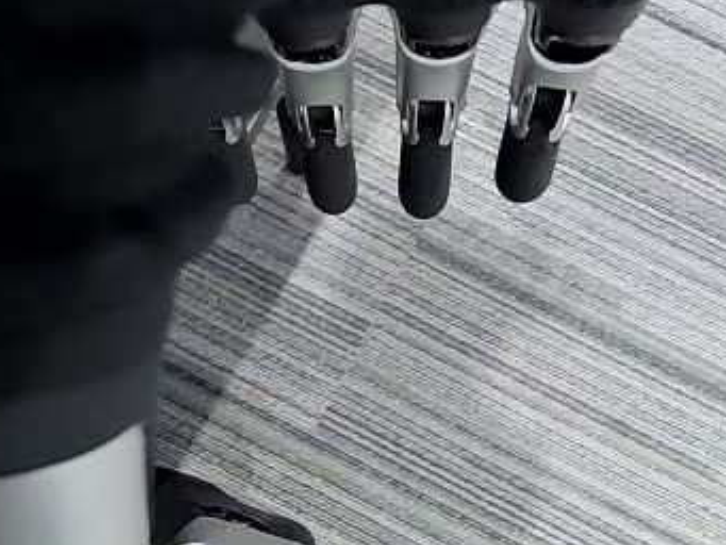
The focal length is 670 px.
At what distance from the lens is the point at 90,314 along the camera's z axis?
64mm

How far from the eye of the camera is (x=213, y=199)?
0.07 m

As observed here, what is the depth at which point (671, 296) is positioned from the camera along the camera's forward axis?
0.60 metres

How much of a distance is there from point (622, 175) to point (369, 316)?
275 millimetres

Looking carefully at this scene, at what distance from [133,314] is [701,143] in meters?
0.69

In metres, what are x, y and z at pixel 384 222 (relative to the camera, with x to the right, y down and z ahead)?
(0.020, -0.045, 0.627)

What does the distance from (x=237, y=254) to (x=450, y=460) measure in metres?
0.26

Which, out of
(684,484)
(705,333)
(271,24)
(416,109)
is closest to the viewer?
(271,24)

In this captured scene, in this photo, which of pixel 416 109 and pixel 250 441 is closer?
pixel 416 109

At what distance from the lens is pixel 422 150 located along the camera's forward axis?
0.18 meters

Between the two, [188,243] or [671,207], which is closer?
[188,243]

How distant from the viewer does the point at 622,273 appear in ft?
2.00

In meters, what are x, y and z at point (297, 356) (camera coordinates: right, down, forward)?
(-0.058, 0.075, 0.587)

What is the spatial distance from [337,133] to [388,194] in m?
0.47

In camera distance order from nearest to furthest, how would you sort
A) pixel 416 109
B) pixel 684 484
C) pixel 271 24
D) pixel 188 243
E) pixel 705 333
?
pixel 188 243 → pixel 271 24 → pixel 416 109 → pixel 684 484 → pixel 705 333

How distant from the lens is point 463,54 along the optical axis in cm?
14.6

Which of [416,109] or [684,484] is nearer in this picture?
[416,109]

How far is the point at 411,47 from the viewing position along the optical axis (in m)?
0.15

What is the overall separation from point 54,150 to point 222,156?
0.074 feet

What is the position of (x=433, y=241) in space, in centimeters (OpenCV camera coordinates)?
(6.5, -2.7, 62.1)

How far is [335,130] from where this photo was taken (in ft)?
0.56

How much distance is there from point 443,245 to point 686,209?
0.23 metres

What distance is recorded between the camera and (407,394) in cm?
57.6
